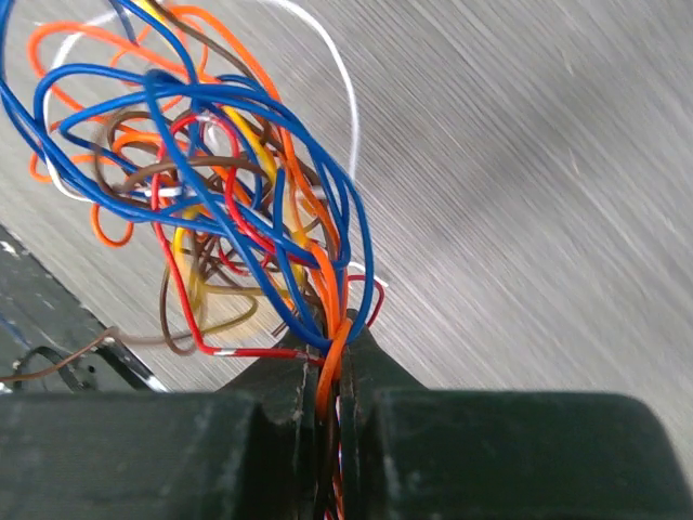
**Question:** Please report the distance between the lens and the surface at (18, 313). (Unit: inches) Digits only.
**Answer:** 13.3

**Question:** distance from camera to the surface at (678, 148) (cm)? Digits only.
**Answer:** 23.4

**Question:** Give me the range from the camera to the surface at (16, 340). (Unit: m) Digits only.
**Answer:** 0.343

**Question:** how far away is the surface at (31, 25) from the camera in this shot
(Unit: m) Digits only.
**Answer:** 0.275

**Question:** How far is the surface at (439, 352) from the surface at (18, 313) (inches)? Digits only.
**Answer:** 11.9

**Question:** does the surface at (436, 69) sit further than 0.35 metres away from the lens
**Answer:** no

